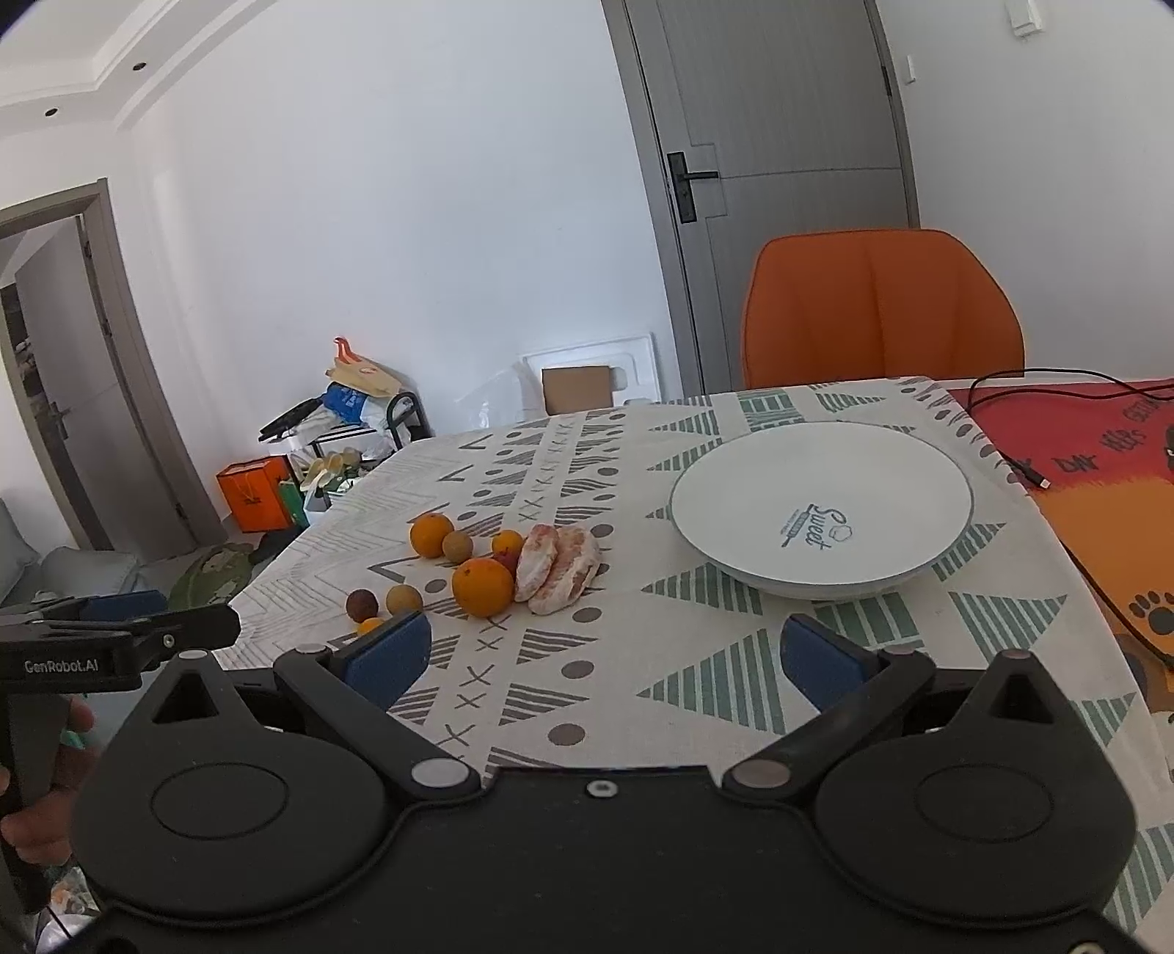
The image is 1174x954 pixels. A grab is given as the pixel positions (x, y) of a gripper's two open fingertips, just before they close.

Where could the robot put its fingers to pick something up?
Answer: [[343, 613], [390, 602]]

